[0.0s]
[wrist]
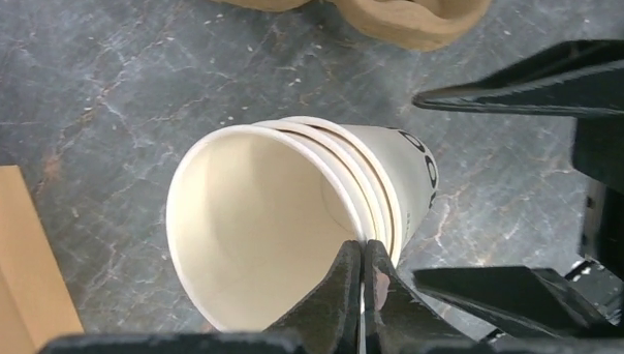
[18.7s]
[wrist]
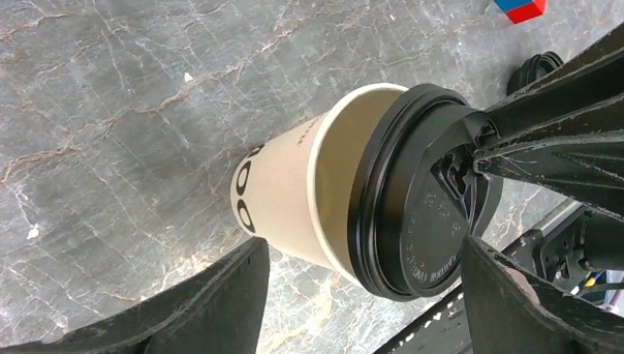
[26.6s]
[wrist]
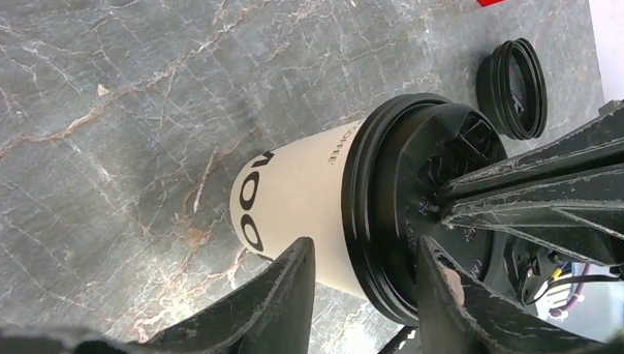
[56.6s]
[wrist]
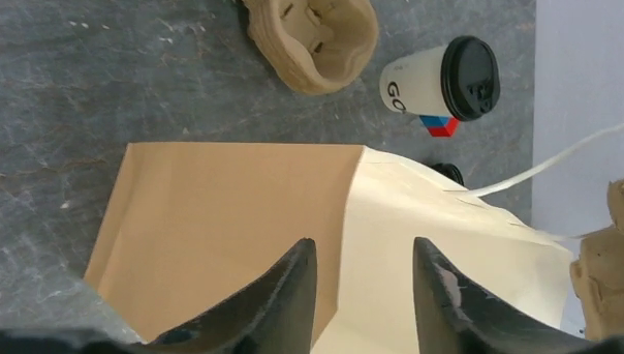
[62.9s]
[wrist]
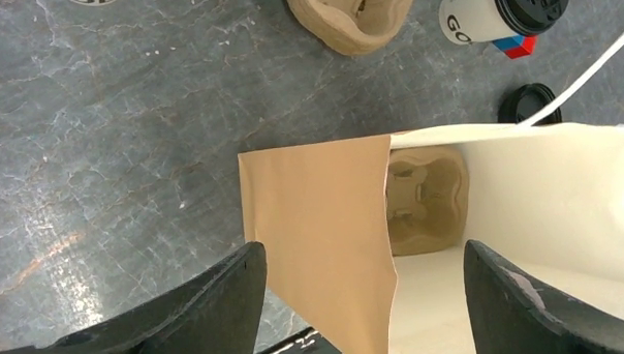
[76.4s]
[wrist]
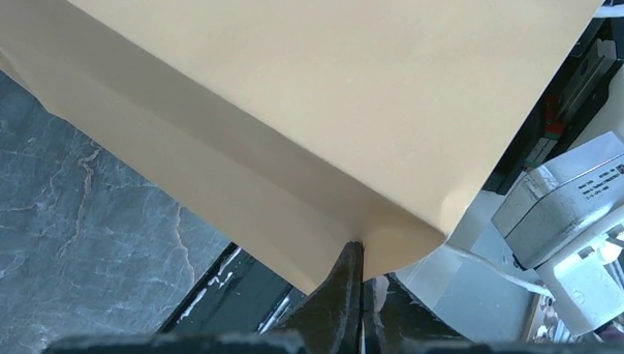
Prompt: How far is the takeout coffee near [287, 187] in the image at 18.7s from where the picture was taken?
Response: about 7.4 inches

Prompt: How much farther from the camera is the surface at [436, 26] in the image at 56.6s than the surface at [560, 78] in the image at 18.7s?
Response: 17.4 inches

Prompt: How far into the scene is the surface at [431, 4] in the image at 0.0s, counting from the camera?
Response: about 12.7 inches

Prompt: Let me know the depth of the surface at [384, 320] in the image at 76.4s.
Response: about 3.1 inches

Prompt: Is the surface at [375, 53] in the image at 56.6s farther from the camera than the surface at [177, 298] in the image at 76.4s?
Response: yes

